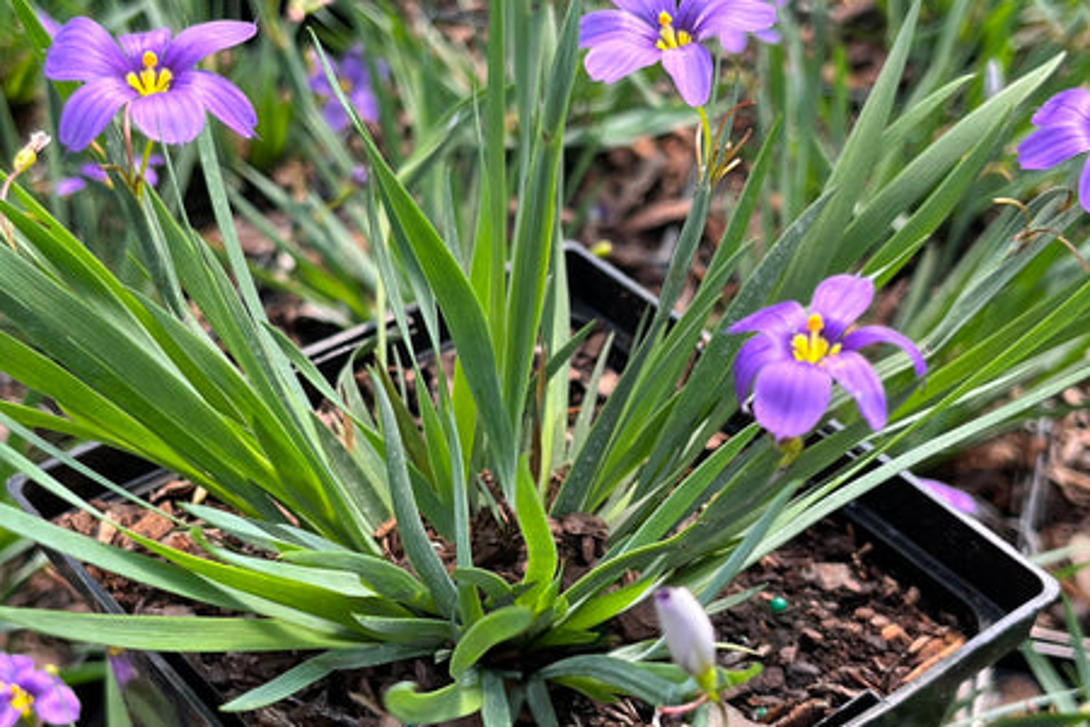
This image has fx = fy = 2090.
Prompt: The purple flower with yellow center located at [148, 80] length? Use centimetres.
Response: Approx. 2.4 cm.

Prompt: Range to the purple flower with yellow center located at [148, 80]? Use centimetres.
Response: Approx. 24.4 cm.

